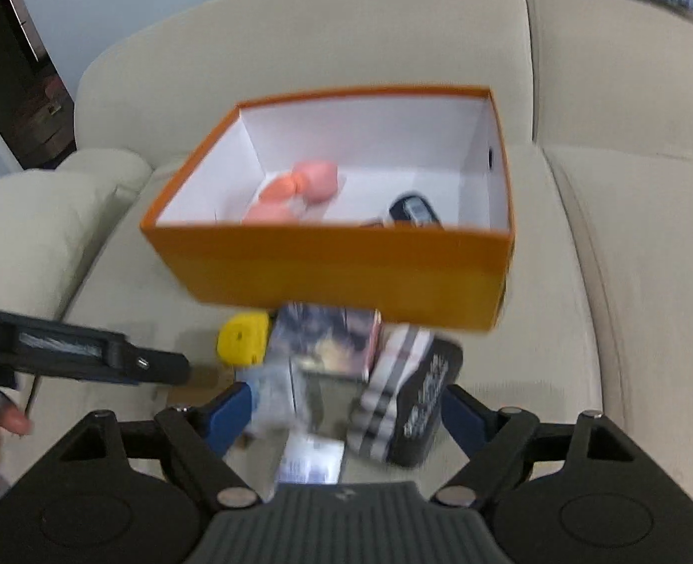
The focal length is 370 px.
<question>The sofa seen at (653, 274) — depth?
(A) 0.416m (B) 0.281m</question>
<answer>(B)</answer>
<question>Under 0.2m from the camera, the orange box seen at (333, 269)?
(A) No (B) Yes</question>
<answer>(A)</answer>
<question>how far the orange box seen at (333, 269) from the sofa seen at (653, 274)
(A) 0.169m (B) 0.088m (C) 0.325m</question>
<answer>(C)</answer>
